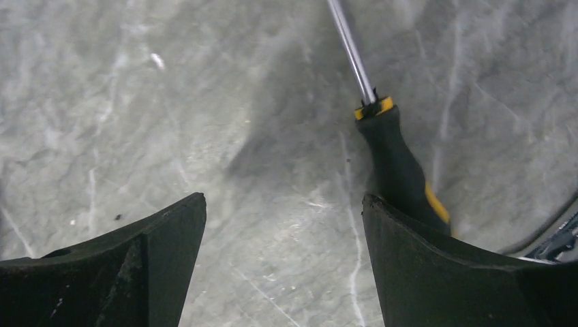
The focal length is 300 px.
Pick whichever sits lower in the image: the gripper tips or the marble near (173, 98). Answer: the gripper tips
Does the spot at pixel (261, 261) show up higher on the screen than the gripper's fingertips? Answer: no
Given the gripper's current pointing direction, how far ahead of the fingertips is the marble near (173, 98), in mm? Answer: about 43 mm
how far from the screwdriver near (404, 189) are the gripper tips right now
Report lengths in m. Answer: about 0.060 m
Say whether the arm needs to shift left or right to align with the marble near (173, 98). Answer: left
